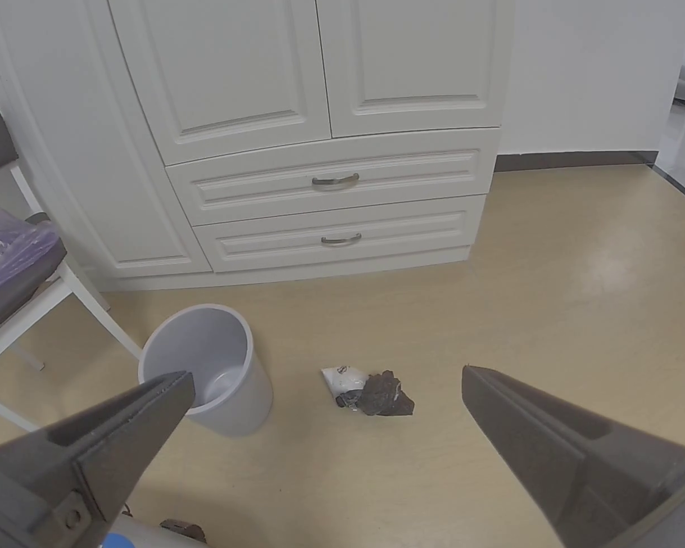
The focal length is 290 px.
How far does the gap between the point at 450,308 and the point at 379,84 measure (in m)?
0.604

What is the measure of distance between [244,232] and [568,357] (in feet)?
3.032

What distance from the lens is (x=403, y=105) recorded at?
21.13 inches

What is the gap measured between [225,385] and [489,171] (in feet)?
2.790

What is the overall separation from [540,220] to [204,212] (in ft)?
3.908

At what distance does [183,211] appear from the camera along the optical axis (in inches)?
26.75

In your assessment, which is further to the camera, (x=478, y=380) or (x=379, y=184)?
(x=379, y=184)

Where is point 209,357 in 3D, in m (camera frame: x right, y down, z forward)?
(-0.313, 0.205, 0.651)

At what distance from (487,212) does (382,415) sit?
0.881 m

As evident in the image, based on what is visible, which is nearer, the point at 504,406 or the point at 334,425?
the point at 504,406

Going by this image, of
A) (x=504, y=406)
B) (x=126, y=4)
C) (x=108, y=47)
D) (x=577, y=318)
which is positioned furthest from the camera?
(x=577, y=318)

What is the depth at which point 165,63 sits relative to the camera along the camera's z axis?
41.3 cm

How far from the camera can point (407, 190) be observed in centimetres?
68.9

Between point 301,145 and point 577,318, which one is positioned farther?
point 577,318

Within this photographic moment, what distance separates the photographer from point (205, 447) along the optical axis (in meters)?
0.584

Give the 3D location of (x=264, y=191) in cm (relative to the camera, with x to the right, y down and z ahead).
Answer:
(-18.4, -19.3, 65.7)

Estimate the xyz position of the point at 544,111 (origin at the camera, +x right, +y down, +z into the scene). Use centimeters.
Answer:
(95.7, -71.0, 106.6)

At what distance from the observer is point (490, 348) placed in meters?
0.712

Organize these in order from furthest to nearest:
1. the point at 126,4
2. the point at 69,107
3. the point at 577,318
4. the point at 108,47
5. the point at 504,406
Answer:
the point at 577,318
the point at 69,107
the point at 108,47
the point at 126,4
the point at 504,406

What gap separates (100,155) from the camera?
0.530m

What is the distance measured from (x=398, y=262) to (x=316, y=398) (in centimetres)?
45.6

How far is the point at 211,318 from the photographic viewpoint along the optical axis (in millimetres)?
582

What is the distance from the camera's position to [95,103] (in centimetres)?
43.7
